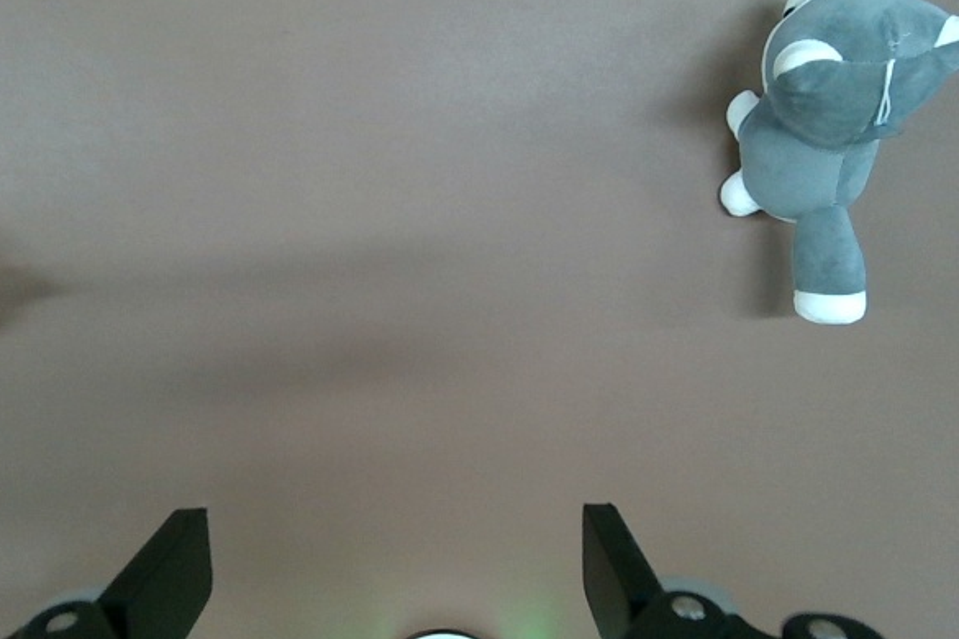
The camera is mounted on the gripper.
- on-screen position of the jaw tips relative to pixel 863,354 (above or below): below
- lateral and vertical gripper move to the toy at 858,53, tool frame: right by 0.295m / up by 0.185m
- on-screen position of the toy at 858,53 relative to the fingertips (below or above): above
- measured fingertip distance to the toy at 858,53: 0.445m
